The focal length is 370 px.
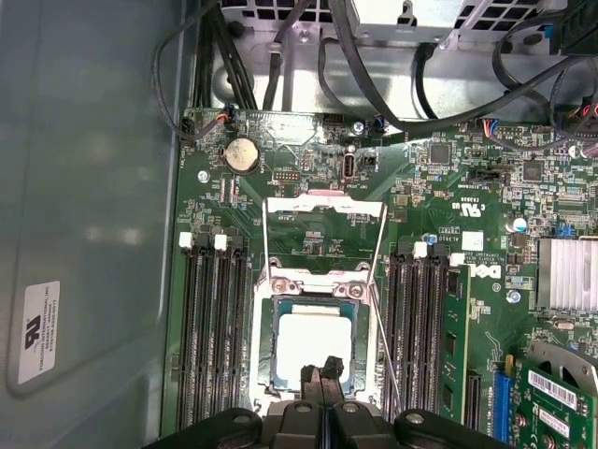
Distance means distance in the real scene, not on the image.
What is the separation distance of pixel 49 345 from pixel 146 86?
0.130 m

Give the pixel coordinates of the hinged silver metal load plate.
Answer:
(322,198)

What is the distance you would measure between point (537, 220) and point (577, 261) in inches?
1.27

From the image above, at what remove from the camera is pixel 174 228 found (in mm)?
234

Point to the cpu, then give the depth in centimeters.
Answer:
(313, 340), 22.0 centimeters

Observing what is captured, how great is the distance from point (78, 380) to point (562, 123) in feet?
0.954

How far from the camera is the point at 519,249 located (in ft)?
0.751

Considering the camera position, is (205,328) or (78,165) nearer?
(78,165)

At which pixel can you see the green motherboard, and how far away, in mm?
(439, 200), 231 mm

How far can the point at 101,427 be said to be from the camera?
0.166 meters

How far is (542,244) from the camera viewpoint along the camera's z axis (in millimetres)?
226

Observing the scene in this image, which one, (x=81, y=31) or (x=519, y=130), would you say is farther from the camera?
(x=519, y=130)

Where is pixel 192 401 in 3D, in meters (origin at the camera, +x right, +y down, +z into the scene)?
(-0.065, 0.106, 0.226)

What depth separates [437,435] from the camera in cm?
9.8

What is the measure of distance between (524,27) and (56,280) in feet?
0.915

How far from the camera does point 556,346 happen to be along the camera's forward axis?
184 millimetres

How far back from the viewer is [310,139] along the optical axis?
0.234 m

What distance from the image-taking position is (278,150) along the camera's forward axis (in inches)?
9.21

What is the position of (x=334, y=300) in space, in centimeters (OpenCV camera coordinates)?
(2.2, 4.3, 22.4)

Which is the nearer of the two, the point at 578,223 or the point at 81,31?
the point at 81,31
